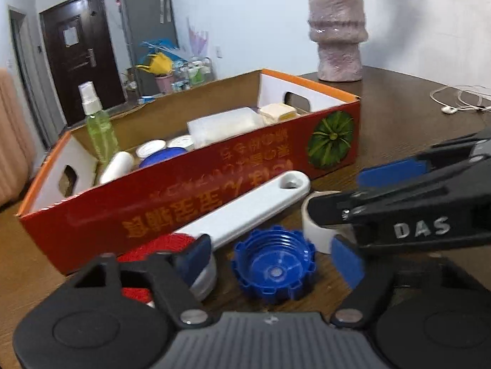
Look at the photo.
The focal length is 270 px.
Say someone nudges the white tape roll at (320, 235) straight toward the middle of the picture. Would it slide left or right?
left
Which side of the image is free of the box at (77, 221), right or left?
right
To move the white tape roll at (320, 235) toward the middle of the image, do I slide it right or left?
left
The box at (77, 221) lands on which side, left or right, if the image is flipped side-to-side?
right
